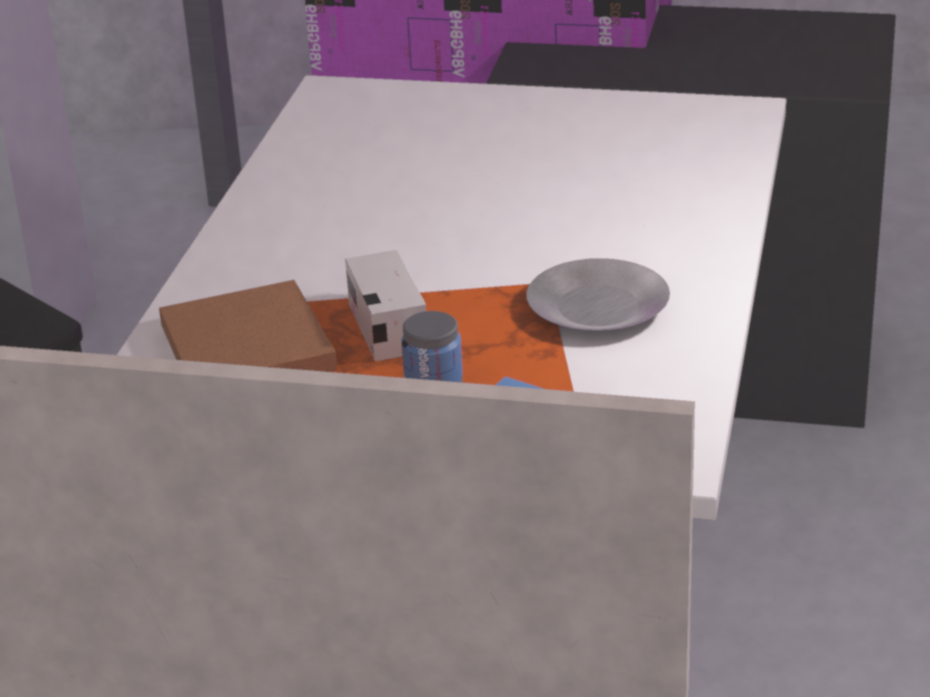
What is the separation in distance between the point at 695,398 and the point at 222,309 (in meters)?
0.582

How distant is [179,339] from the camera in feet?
7.533

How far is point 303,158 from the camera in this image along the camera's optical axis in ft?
9.036

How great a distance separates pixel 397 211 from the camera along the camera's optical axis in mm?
2606

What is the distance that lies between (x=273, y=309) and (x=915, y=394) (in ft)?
6.118

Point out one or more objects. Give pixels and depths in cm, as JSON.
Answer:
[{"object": "jar", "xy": [431, 348], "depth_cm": 214.3}, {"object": "plate", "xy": [598, 294], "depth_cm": 238.7}]

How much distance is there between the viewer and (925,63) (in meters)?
4.955

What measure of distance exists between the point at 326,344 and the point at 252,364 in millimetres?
91

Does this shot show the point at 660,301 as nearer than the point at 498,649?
No

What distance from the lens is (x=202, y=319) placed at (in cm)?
233.3

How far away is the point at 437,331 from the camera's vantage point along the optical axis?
2147mm

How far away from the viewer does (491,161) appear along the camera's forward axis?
2.721 m

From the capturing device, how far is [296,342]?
2.279 m

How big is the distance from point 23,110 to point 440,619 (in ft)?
7.894

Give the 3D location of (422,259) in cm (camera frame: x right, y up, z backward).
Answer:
(-5.4, 11.4, -249.1)

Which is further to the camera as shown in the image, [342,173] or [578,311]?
[342,173]

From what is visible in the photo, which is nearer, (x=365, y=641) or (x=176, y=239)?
(x=365, y=641)

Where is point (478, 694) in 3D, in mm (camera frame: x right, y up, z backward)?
(12, -310, -1744)
